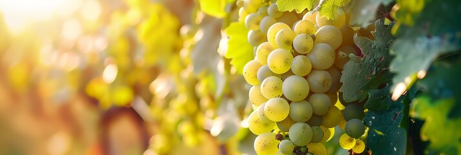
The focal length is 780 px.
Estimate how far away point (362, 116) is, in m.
0.48
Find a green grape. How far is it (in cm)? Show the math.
Position in the image: (332, 21)
Opposite edges: (317, 21), (345, 17)
Span in pixels = sqrt((345 - 317)^2 + (21 - 17)^2) = 28 px
Actual span: about 1.7 cm
Distance from the camera = focal length * actual span / span in pixels = 780 * 1.7 / 28 = 47.4 cm
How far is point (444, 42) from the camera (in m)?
0.36
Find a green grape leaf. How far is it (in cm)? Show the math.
Position in the image: (368, 64)
Opposite edges: (348, 101), (392, 22)
Span in pixels = sqrt((392 - 348)^2 + (101 - 22)^2) = 90 px
Actual span: about 5.3 cm
Distance from the camera = focal length * actual span / span in pixels = 780 * 5.3 / 90 = 45.9 cm
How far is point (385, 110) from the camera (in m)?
0.47
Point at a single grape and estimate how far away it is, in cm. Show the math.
Position in the image: (295, 88)
Opposite edges: (283, 84), (308, 92)
Span in pixels = sqrt((308 - 283)^2 + (92 - 84)^2) = 26 px
Actual span: about 1.6 cm
Distance from the camera = focal length * actual span / span in pixels = 780 * 1.6 / 26 = 48.0 cm
